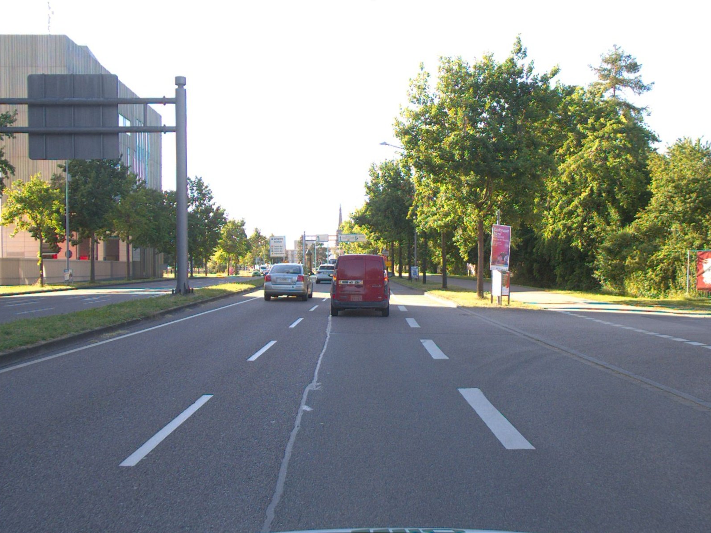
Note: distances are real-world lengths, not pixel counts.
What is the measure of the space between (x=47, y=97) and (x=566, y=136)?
1235 inches

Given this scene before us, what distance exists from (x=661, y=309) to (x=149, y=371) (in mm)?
18301

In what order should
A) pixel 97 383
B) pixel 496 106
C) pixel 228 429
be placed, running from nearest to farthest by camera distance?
pixel 228 429 < pixel 97 383 < pixel 496 106

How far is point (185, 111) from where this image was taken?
86.8 ft

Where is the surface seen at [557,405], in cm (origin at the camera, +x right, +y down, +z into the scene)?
(225, 147, 793)

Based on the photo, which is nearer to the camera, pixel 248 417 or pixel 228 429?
pixel 228 429

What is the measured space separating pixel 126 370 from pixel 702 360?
9.00 m

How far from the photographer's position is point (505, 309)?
2404cm

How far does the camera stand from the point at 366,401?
8.15 metres

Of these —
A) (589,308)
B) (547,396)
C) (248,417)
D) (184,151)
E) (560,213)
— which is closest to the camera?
(248,417)

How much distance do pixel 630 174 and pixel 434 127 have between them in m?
15.7

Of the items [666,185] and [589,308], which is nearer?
[589,308]

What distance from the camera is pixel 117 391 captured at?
27.9 ft

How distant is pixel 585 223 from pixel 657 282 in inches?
391

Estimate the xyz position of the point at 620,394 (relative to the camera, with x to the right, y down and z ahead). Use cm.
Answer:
(323, 148, 868)

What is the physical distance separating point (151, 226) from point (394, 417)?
68.4 meters

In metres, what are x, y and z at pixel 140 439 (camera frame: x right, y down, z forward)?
(-1.88, 1.44, 6.32)

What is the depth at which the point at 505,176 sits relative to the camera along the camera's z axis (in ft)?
86.1

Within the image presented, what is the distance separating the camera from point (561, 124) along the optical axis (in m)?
45.4

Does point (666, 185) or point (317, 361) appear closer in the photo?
point (317, 361)

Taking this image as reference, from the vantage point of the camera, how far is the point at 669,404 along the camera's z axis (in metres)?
8.14

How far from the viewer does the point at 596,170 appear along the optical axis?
126ft

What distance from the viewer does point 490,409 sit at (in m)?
7.66
